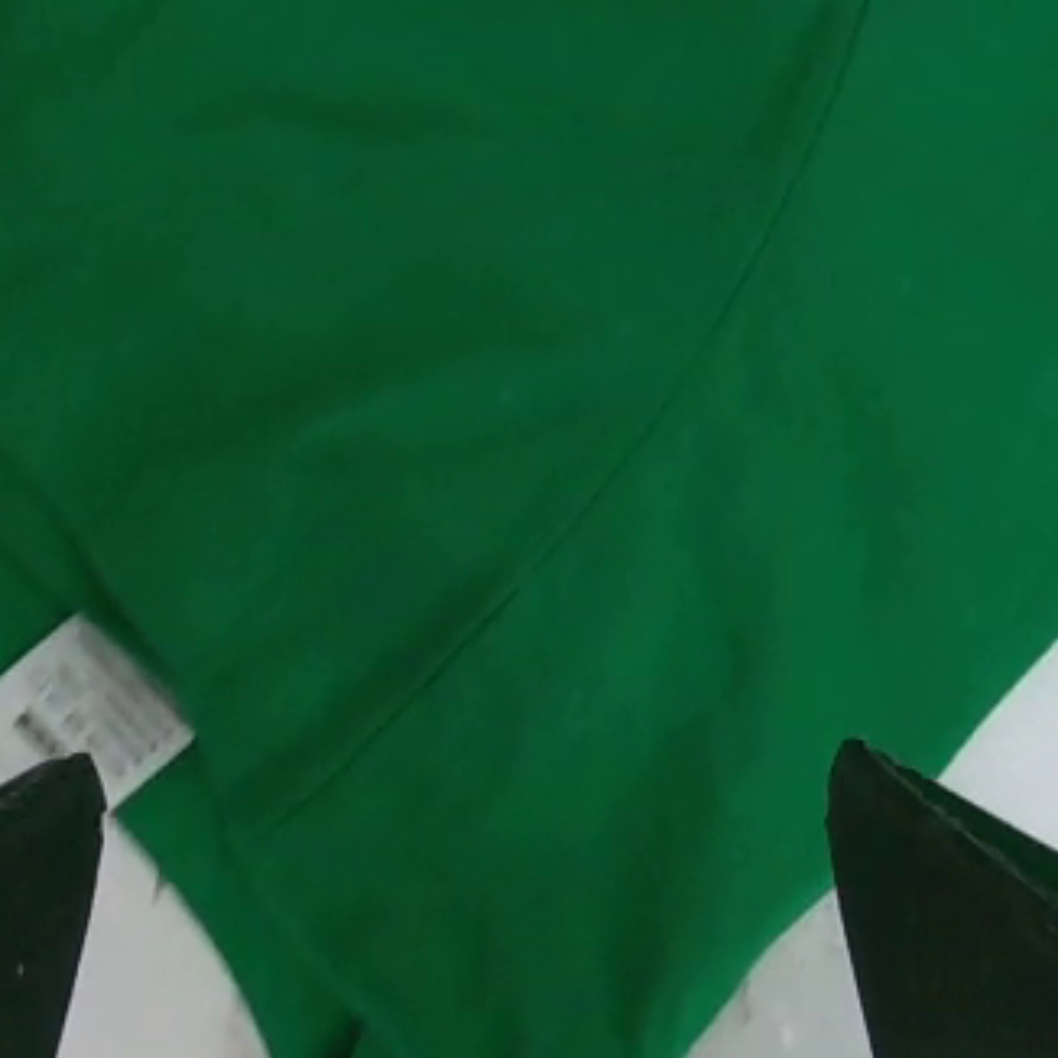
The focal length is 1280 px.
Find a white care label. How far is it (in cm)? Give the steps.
Location: (76, 696)
Edges: (19, 663), (140, 785)
Apparent size = √((140 - 19)² + (785 - 663)²) = 172 px
True size ≈ 3.0 cm
Depth = focal length × true size / apparent size = 1280 × 3.0 / 172 = 22.3 cm
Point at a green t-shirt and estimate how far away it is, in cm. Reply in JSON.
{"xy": [589, 322], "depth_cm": 21.1}
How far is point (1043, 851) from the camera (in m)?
0.109
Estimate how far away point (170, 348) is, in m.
0.212
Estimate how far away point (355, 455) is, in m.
0.213
